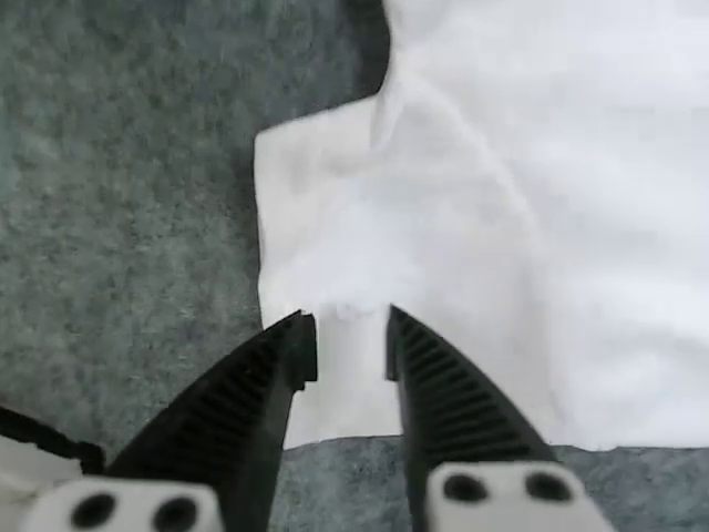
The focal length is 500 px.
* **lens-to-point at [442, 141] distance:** 0.136 m
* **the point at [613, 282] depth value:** 0.148 m
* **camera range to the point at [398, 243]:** 0.144 m
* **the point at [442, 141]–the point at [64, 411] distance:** 0.160 m
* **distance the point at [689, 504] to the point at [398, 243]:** 0.177 m
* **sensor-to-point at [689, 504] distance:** 0.206 m
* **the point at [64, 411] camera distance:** 0.180 m
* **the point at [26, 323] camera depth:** 0.164 m
